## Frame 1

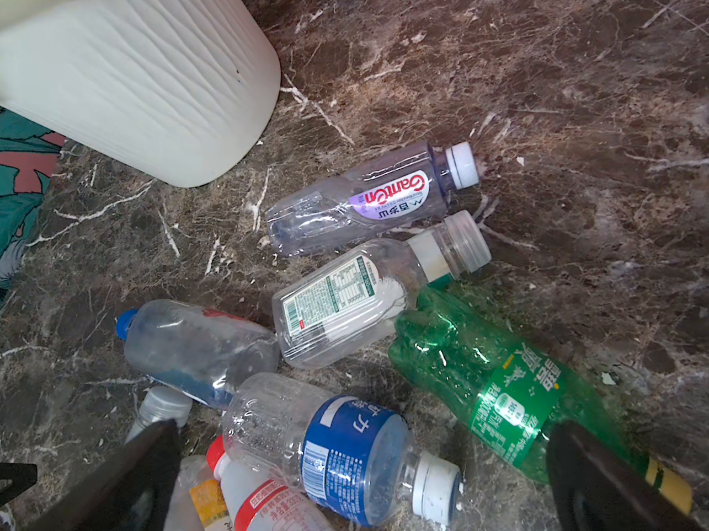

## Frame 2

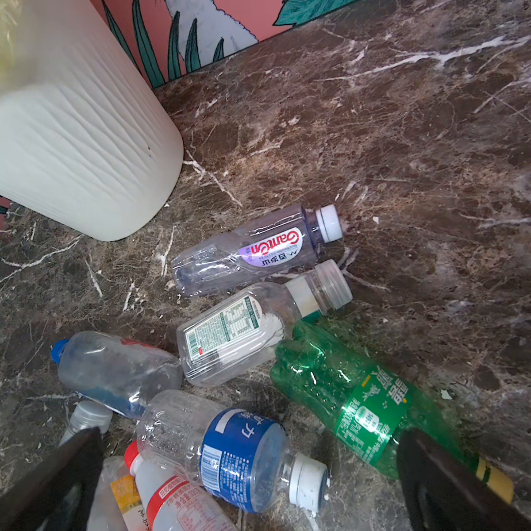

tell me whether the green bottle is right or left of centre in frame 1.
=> Right
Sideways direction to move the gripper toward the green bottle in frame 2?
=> Right
